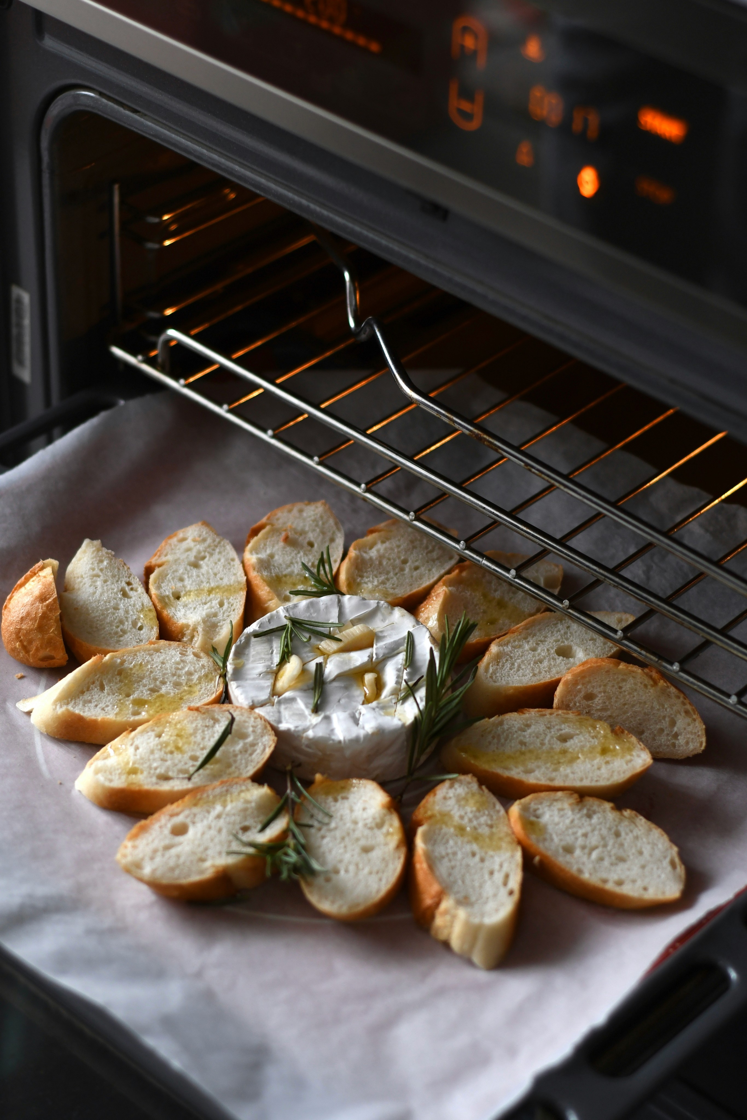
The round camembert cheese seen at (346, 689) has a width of 10.1 centimeters.
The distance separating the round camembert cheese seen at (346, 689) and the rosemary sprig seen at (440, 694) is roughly 5.1 centimeters.
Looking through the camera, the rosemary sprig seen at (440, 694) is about 97.3 centimeters away.
